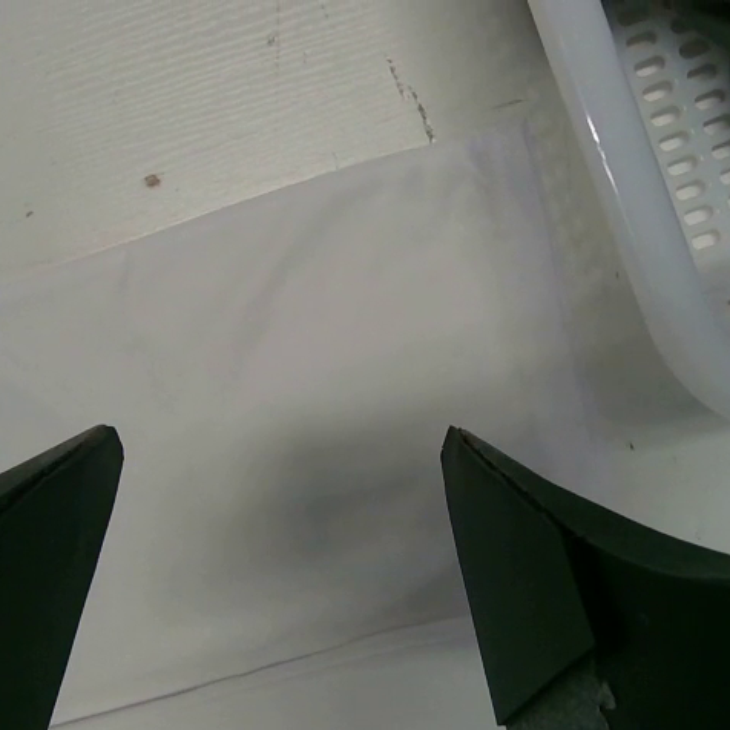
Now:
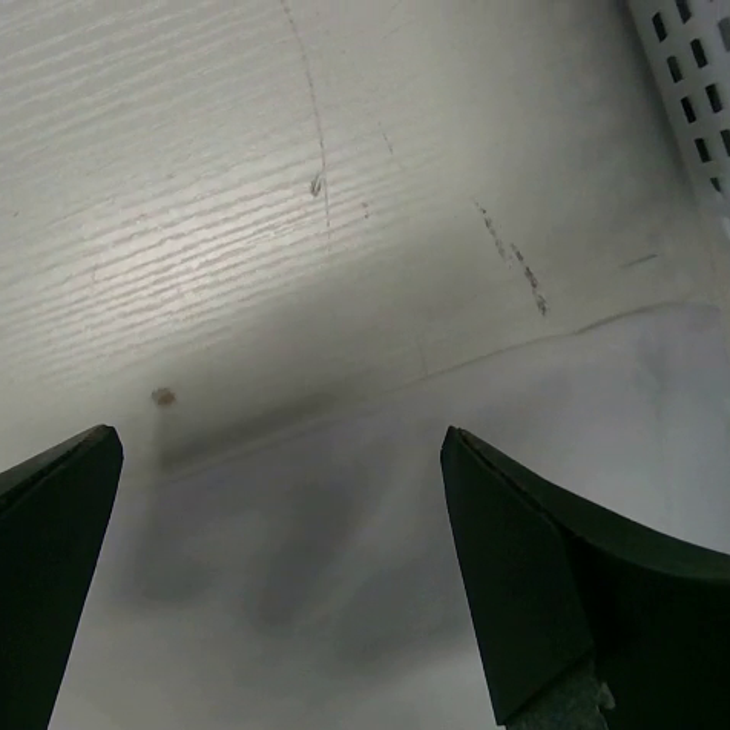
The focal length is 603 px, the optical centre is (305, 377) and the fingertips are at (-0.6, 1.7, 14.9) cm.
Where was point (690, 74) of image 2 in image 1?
out of view
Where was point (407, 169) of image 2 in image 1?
[336, 28]
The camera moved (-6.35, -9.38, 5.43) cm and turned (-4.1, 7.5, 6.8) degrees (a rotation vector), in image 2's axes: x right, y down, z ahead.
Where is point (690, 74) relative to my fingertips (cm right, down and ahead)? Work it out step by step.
Same point in image 1: out of view, so can't triangulate
Estimated depth ≈ 13.9 cm
Right of the camera ≈ 9.0 cm
Down from the camera ≈ -7.1 cm
From the fingertips = (right, down, depth) - fingertips = (9.0, -7.1, 13.9) - (-0.6, 1.7, 14.9) = (9.6, -8.8, -1.0) cm
Would closing now pinch that exact spot? no
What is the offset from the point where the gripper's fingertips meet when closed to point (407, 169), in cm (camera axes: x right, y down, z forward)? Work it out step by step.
Same point in image 1: (336, 28)
Lens distortion: small
Corrected for the turn = (336, 28) rotated by (4.1, -7.5, -6.8) degrees = (210, -31)
Disparity in y = -31 - 169 = -200 px
Pixels from centre = -31 - 377 = -408 px
Depth = (focal length * move down - pixels from centre * move ahead) / disparity = (603 * (-9.38) - (-408) * 5.43) / (-200) = (-5656.14 - (-2215.44)) / (-200) = -3440.7 / (-200) = 17.2 cm
Right of the camera = (x - centre x) * depth / focal length = (407 - 305) * 17.2 / 603 = 2.9 cm
Down from the camera = (y - centre y) * depth / focal length = (169 - 377) * 17.2 / 603 = -5.9 cm
From the fingertips = (right, down, depth) - fingertips = (2.9, -5.9, 17.2) - (-0.6, 1.7, 14.9) = (3.5, -7.6, 2.3) cm
Would closing now pinch that exact spot? no
